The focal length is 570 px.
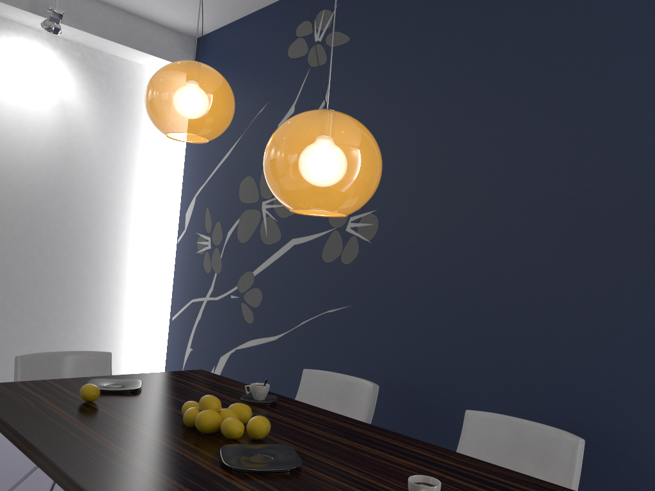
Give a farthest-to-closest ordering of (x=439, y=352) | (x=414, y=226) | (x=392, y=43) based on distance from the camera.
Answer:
(x=392, y=43)
(x=414, y=226)
(x=439, y=352)

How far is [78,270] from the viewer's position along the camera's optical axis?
499 centimetres

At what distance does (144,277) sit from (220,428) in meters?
3.73

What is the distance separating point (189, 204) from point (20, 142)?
57.1 inches

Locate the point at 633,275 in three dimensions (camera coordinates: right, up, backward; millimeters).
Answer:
(1331, -132, -2468)

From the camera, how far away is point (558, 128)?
277cm

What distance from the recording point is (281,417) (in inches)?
86.6

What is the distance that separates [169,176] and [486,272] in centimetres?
364

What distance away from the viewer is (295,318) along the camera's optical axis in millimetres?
4022

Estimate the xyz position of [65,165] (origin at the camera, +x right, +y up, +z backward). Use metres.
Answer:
(-2.26, 0.69, -4.90)

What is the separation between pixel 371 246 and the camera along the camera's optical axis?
3569mm

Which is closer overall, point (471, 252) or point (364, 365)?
point (471, 252)

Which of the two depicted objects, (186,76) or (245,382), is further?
(245,382)

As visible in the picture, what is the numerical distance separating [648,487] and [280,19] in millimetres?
3902

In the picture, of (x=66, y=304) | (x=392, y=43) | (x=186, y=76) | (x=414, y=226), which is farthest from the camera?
(x=66, y=304)

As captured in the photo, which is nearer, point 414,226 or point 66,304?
point 414,226

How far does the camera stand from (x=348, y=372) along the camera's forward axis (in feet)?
11.8

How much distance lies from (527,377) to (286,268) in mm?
1938

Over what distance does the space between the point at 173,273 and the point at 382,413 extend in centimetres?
301

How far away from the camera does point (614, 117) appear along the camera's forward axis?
2.59 metres

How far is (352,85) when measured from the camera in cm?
383

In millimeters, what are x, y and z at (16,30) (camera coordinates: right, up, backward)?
(-2531, 1754, -4623)

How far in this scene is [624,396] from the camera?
2.45 meters
